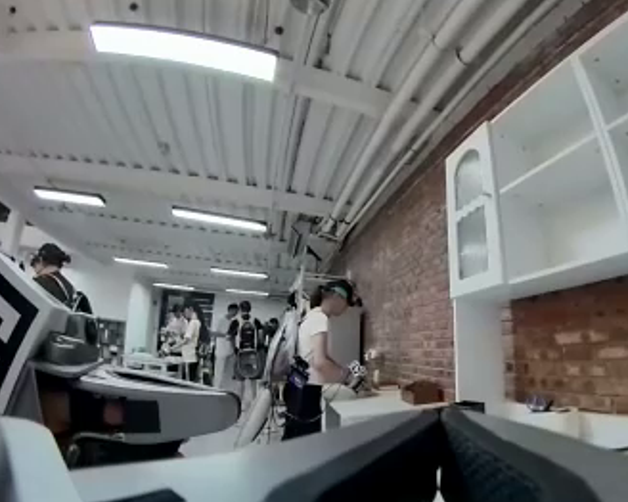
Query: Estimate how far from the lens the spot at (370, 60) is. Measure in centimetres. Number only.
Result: 181.5
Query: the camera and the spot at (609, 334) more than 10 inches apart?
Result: Yes.
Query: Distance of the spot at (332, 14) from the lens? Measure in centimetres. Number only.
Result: 157.6
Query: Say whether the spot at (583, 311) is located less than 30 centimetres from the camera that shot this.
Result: No.
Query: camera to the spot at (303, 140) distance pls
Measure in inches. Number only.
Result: 110.6
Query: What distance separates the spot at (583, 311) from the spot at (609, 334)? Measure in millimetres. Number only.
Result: 129
